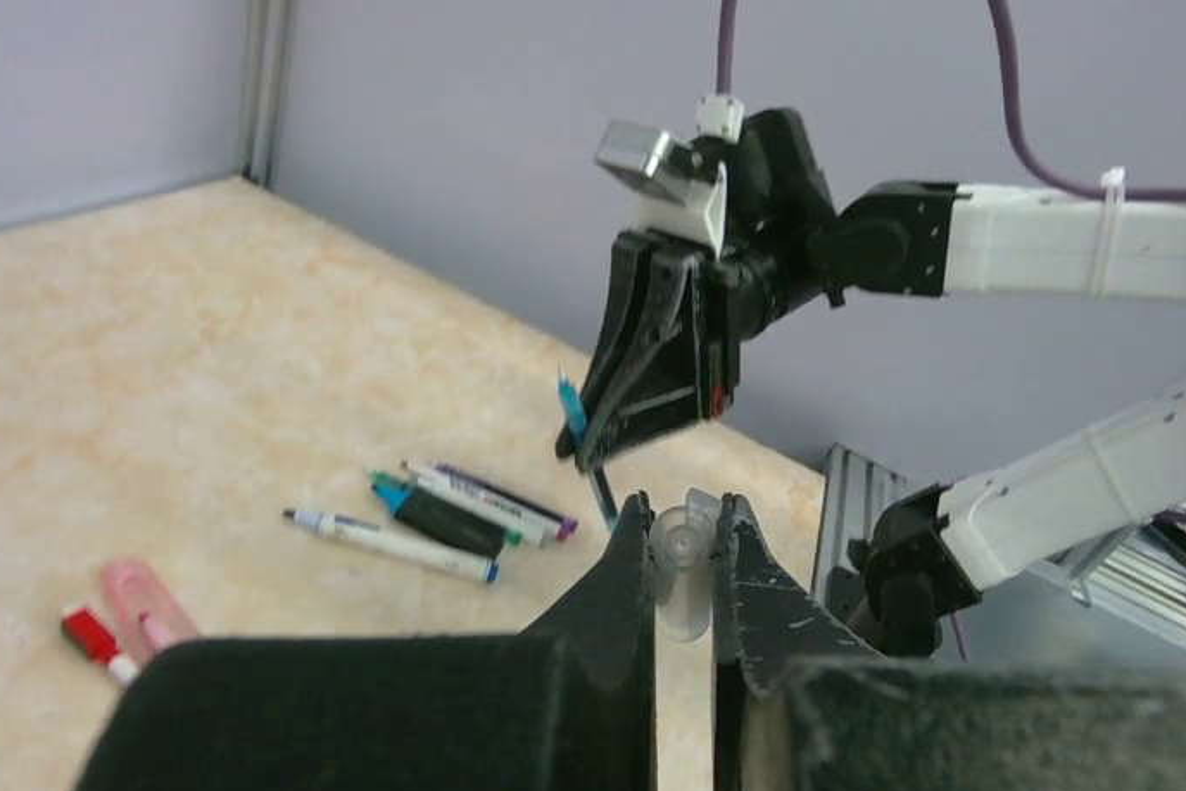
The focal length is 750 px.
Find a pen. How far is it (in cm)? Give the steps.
Pixel: (342, 527)
Edges: (285, 511), (496, 574)
Size in pixels = sqrt((496 - 285)**2 + (574 - 511)**2) = 220 px
Actual size ~ 13.8 cm
Depth = focal length * actual size / size in pixels = 750 * 13.8 / 220 = 47.0 cm
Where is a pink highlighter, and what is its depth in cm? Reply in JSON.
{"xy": [154, 622], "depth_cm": 38.5}
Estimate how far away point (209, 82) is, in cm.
73.9
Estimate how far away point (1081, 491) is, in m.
0.443
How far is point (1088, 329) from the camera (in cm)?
72.9
